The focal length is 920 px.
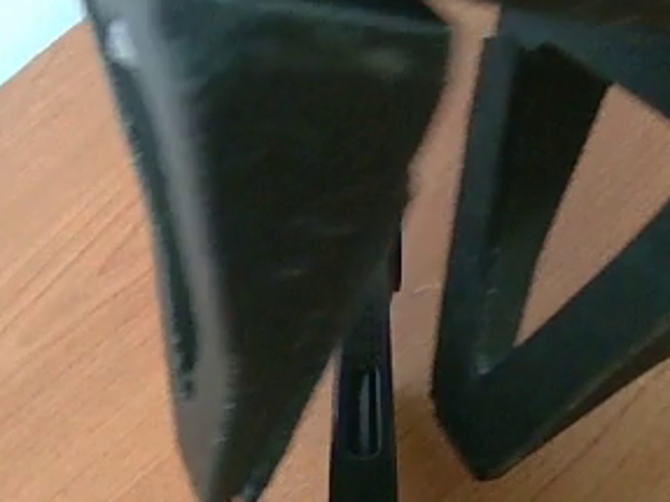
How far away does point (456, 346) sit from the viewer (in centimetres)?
13.9

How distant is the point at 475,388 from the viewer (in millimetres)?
136

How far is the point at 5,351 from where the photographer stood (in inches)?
12.17

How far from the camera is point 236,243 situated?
6.6cm

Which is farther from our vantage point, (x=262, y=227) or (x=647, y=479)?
(x=647, y=479)

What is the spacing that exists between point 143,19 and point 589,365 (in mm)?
79

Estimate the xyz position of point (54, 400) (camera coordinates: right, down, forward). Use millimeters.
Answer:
(-86, 46, 279)

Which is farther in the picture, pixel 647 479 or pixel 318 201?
pixel 647 479

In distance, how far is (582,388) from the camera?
0.12m

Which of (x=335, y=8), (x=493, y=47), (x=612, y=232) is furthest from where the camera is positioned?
(x=612, y=232)

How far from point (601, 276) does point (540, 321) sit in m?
0.10

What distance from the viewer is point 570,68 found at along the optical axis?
5.03 inches

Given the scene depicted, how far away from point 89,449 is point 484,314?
162 millimetres

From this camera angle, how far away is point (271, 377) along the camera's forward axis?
8.4 cm

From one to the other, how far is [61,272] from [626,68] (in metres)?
0.25

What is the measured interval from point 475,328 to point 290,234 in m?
0.07

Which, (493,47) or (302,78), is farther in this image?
(493,47)

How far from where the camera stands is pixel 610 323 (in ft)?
0.37

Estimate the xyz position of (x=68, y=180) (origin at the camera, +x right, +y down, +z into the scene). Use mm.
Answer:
(-105, -27, 366)

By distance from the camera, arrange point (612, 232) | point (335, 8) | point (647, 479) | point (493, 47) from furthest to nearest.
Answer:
1. point (612, 232)
2. point (647, 479)
3. point (493, 47)
4. point (335, 8)

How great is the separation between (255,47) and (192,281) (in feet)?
0.08

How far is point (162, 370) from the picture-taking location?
26.5 cm

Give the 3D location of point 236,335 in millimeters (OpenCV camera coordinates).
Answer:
(-8, 7, 76)
